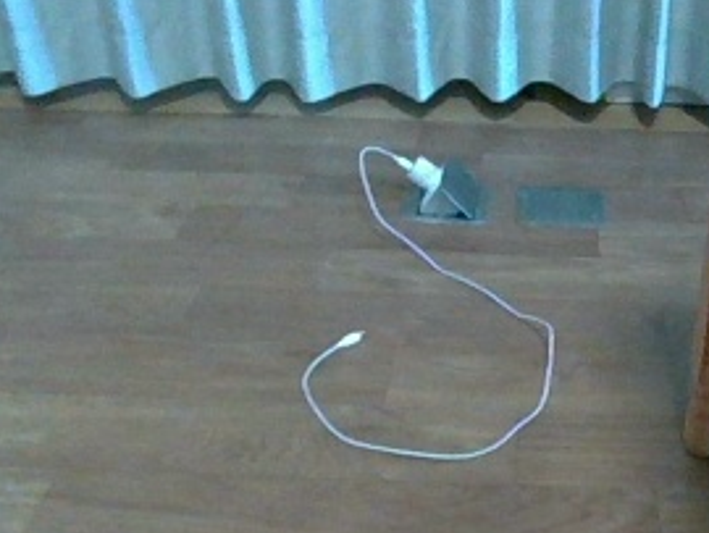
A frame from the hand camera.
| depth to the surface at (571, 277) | 1.32 metres |
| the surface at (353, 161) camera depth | 1.71 metres |
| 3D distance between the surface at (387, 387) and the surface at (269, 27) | 0.91 metres |
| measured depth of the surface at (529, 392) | 1.09 metres |
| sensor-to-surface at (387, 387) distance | 1.12 metres |
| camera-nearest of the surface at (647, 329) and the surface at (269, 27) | the surface at (647, 329) |
